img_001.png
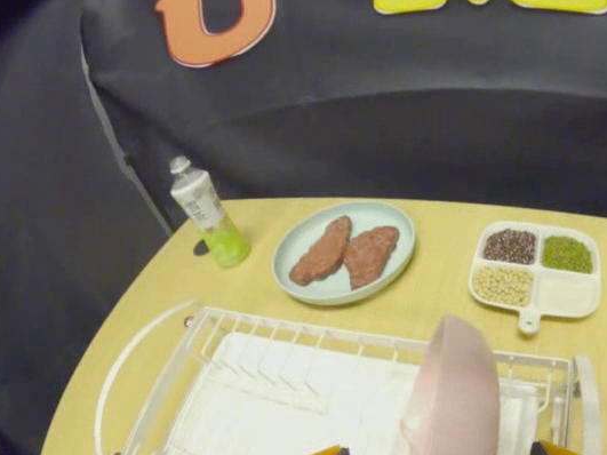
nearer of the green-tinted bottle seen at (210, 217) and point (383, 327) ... Point (383, 327).
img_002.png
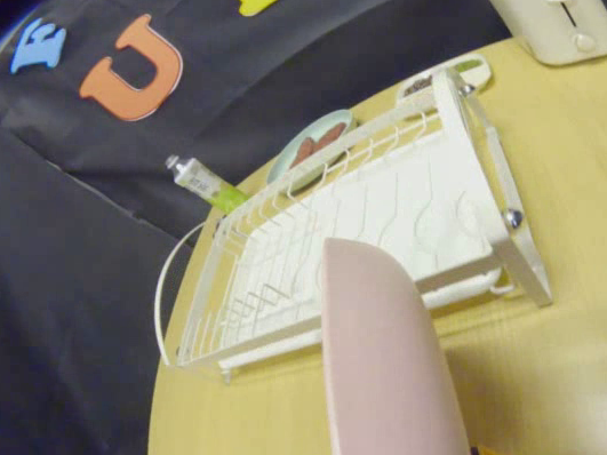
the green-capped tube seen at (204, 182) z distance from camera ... 69 centimeters.
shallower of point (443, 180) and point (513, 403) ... Point (513, 403).
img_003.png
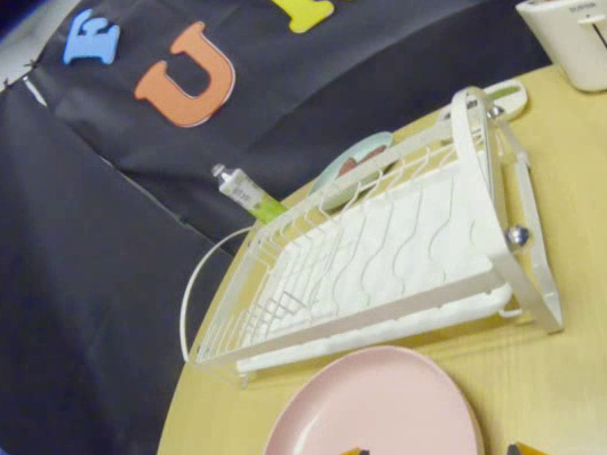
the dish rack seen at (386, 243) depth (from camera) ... 39 centimeters.
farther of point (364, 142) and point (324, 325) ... Point (364, 142).
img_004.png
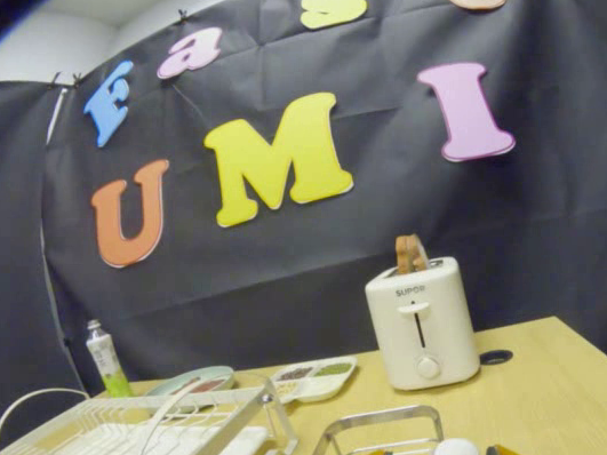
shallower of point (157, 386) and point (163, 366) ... Point (157, 386).
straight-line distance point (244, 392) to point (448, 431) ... 22 centimeters.
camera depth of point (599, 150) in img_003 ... 27 centimeters.
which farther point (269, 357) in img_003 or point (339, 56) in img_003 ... Point (339, 56) in img_003.
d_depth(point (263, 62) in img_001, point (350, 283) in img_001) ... 11 centimeters.
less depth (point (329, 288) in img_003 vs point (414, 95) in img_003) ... Point (329, 288) in img_003.
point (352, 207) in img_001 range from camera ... 59 centimeters.
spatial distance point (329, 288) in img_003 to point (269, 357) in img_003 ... 11 centimeters.
